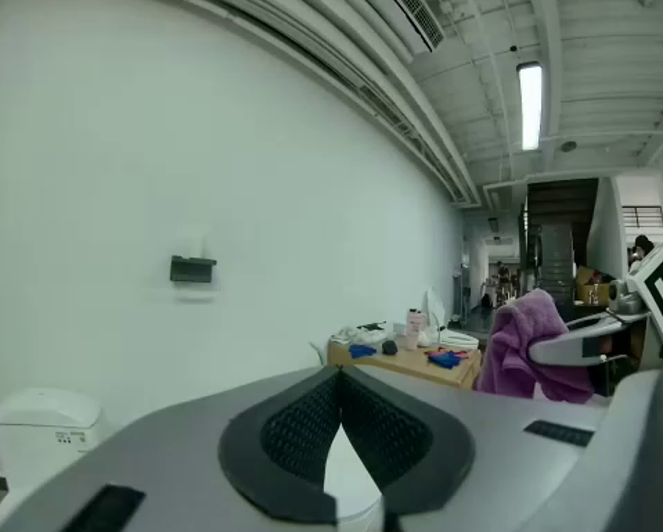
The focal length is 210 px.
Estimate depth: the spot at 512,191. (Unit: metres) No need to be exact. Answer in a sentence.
From the lens, the spot at 512,191 is about 2.72 m away.
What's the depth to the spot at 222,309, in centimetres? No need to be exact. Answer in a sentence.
The depth of the spot at 222,309 is 81 cm.
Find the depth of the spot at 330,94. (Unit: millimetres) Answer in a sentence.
The spot at 330,94 sits 1254 mm from the camera.
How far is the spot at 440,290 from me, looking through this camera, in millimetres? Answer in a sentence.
The range from the camera to the spot at 440,290 is 2630 mm.
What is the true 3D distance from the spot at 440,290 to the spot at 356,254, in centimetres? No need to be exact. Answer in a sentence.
The real-world distance between the spot at 440,290 and the spot at 356,254 is approximately 184 cm.
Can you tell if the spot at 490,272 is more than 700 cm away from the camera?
no
